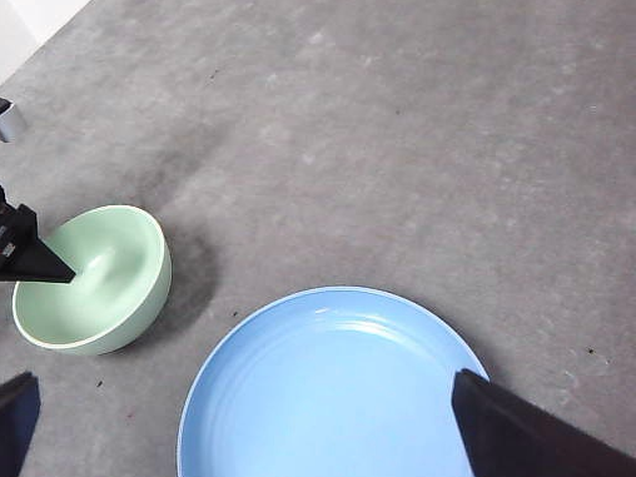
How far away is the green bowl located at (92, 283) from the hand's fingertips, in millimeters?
About 417 mm straight-line.
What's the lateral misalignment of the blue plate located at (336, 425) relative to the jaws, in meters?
Roughly 0.058 m right.
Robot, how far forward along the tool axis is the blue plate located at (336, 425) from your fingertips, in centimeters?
19.5 cm or so.
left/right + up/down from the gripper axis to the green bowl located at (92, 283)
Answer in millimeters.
It's 140 mm left and 140 mm down in the gripper's frame.
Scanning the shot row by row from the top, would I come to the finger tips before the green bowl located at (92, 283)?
No.
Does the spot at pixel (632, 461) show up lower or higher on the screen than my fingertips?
In the image, the spot at pixel (632, 461) appears lower than the fingertips.
